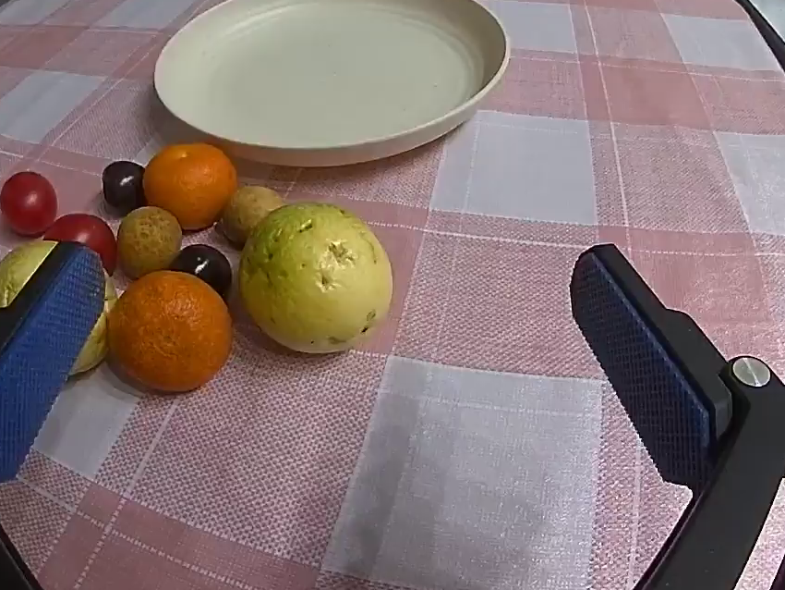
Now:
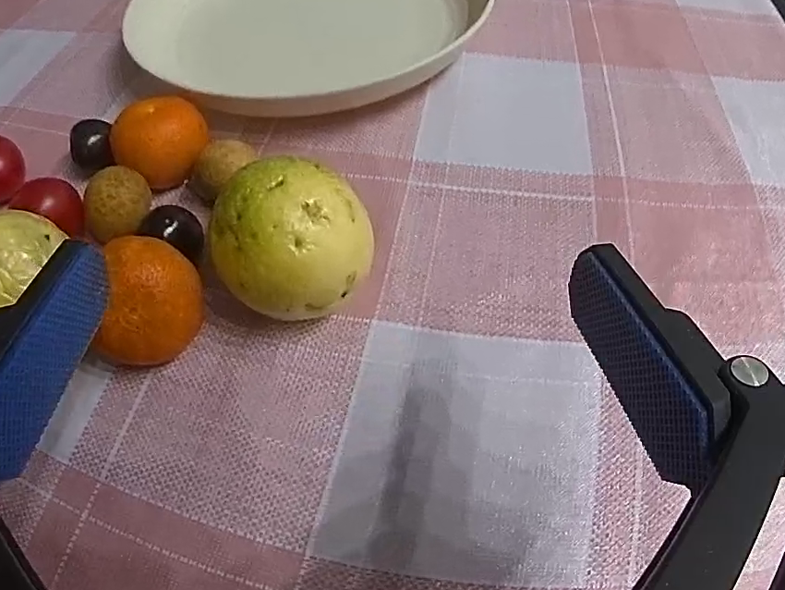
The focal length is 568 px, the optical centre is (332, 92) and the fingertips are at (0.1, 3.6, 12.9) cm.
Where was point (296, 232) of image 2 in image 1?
[323, 270]
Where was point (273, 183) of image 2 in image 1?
[303, 225]
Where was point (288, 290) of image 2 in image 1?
[314, 324]
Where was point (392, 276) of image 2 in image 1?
[408, 315]
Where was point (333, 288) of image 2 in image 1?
[355, 324]
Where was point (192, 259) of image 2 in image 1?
[222, 294]
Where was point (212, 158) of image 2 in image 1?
[242, 203]
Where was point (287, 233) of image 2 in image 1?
[315, 271]
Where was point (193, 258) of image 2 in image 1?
[223, 293]
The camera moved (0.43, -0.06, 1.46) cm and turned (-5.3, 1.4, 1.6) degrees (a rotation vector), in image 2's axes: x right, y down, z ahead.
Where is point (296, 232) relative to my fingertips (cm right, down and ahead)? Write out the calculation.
Same point in image 1: (323, 270)
Lens distortion: small
Corrected for the turn = (323, 270) rotated by (5.3, -1.4, -1.6) degrees = (314, 214)
Shift in x = 314 − 296 = 18 px
Pixels from centre = 314 − 332 = -18 px
Depth = (focal length × move right − pixels from centre × move ahead) ÷ shift = (568 × 0.43 − (-18) × 1.46) ÷ 18 = (244.24 − (-26.28)) ÷ 18 = 270.52 ÷ 18 = 15.0 cm
Right of the camera = (x − centre x) × depth ÷ focal length = (296 − 332) × 15.0 ÷ 568 = -1.0 cm
Down from the camera = (y − centre y) × depth ÷ focal length = (232 − 92) × 15.0 ÷ 568 = 3.7 cm
From the fingertips = (right, down, depth) − fingertips = (-1.0, 3.7, 15.0) − (0.1, 3.6, 12.9) = (-1.1, 0.1, 2.1) cm
Would closing now pinch that exact spot? no
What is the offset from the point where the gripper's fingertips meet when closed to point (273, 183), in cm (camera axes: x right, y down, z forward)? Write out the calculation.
Same point in image 1: (303, 225)
Lens distortion: small
Corrected for the turn = (303, 225) rotated by (5.3, -1.4, -1.6) degrees = (293, 172)
Shift in x = 293 − 273 = 20 px
Pixels from centre = 293 − 332 = -39 px
Depth = (focal length × move right − pixels from centre × move ahead) ÷ shift = (568 × 0.43 − (-39) × 1.46) ÷ 20 = (244.24 − (-56.94)) ÷ 20 = 301.18 ÷ 20 = 15.1 cm
Right of the camera = (x − centre x) × depth ÷ focal length = (273 − 332) × 15.1 ÷ 568 = -1.6 cm
Down from the camera = (y − centre y) × depth ÷ focal length = (183 − 92) × 15.1 ÷ 568 = 2.4 cm
From the fingertips = (right, down, depth) − fingertips = (-1.6, 2.4, 15.1) − (0.1, 3.6, 12.9) = (-1.7, -1.2, 2.2) cm
Would closing now pinch that exact spot? no
